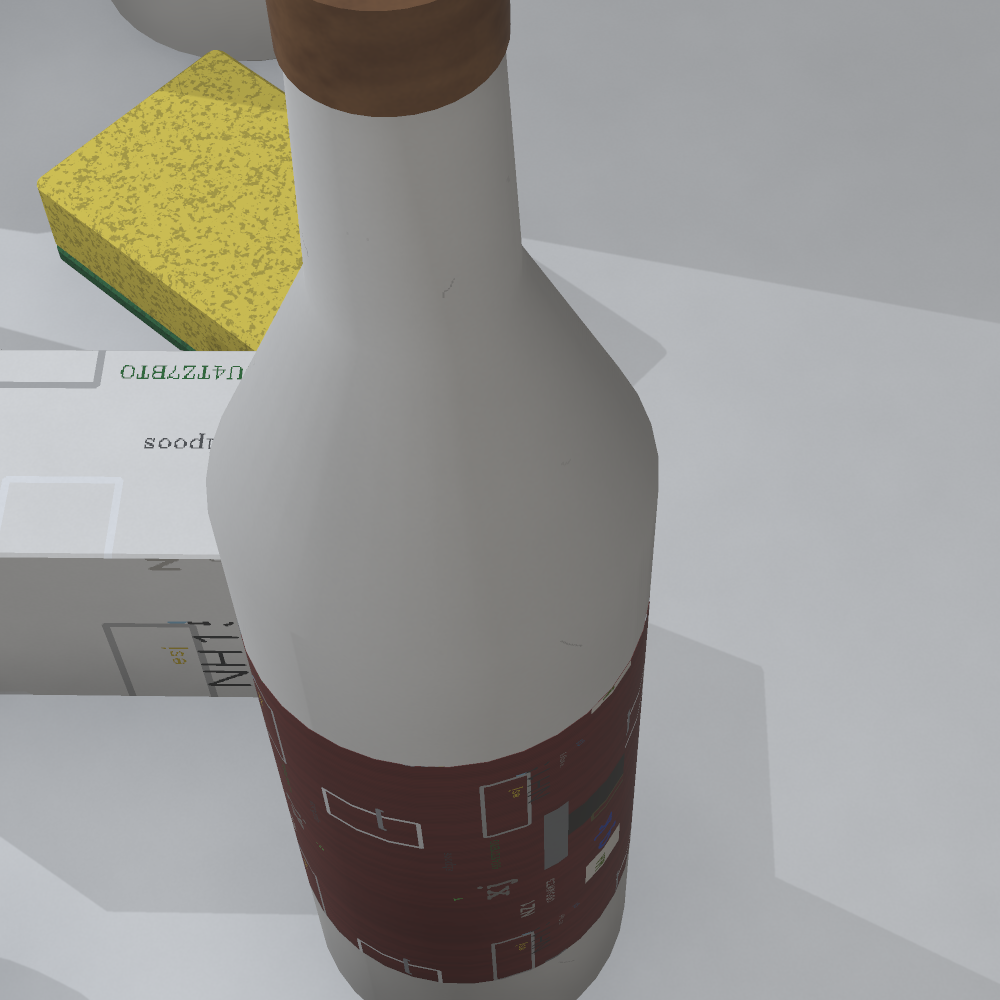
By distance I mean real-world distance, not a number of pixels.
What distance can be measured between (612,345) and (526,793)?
0.24m

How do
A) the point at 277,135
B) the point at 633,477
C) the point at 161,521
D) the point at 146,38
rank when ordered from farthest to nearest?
the point at 146,38 > the point at 277,135 > the point at 161,521 > the point at 633,477

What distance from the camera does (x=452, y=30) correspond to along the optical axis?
8.98 inches

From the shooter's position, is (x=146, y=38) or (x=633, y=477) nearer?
(x=633, y=477)

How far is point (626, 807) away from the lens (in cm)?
40.9

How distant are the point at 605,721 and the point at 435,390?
9.7 centimetres

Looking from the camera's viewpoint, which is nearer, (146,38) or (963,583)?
(963,583)

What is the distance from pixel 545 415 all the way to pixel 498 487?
0.01 m

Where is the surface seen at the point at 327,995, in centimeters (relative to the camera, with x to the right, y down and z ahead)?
(-4.1, 11.9, 46.8)

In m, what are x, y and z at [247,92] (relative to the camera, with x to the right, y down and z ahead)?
(-0.076, -0.123, 0.586)

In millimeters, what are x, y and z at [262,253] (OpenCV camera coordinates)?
(-67, -70, 551)

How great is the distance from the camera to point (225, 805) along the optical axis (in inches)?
19.54

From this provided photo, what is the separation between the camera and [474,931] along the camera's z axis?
0.40 m

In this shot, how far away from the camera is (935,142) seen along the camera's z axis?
0.61 m

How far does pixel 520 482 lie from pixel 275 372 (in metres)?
0.04

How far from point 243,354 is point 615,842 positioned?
158 millimetres

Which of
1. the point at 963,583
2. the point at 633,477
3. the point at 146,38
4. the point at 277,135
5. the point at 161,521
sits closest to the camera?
the point at 633,477

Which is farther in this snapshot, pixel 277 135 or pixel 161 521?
pixel 277 135

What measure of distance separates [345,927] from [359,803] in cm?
8.1

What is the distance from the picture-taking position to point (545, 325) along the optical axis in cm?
28.8

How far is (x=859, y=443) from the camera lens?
553mm

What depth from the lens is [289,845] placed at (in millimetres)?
490

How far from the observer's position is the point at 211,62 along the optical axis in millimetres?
593
